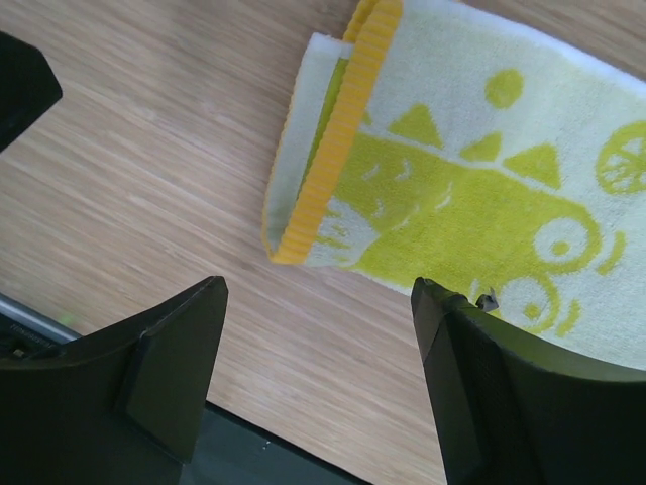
1. Tell me the distance between the camera and the spot at pixel (324,205).
Roughly 180 millimetres.
2. Let me know the depth of the spot at pixel (601,103).
Roughly 167 millimetres.
3. Please estimate how far the spot at pixel (172,138) lies from the spot at pixel (453,74).
Roughly 149 millimetres.
4. what depth is the spot at pixel (233,51) at
Roughly 196 millimetres.
5. In this picture, how far from the camera is the spot at pixel (544,130)?
Roughly 174 millimetres.
6. How far does the camera sit from the spot at pixel (172,138)?
Roughly 217 millimetres.
